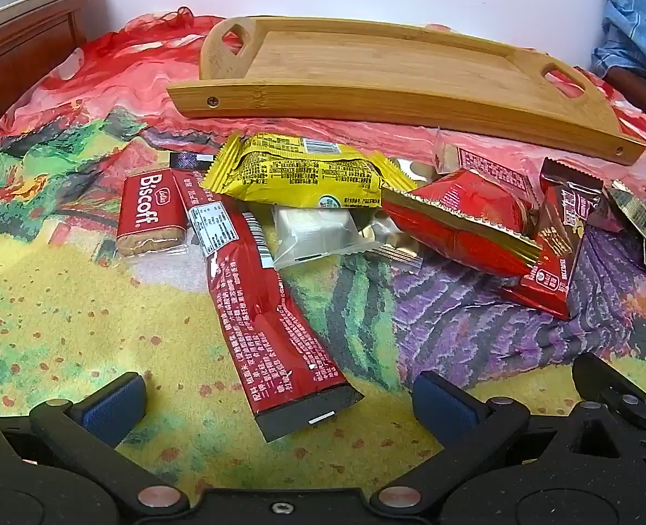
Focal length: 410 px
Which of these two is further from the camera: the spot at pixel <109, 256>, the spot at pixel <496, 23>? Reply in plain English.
The spot at pixel <496, 23> is further.
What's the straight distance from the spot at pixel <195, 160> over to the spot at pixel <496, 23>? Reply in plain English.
Around 676 mm.
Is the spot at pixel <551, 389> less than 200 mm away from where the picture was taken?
yes
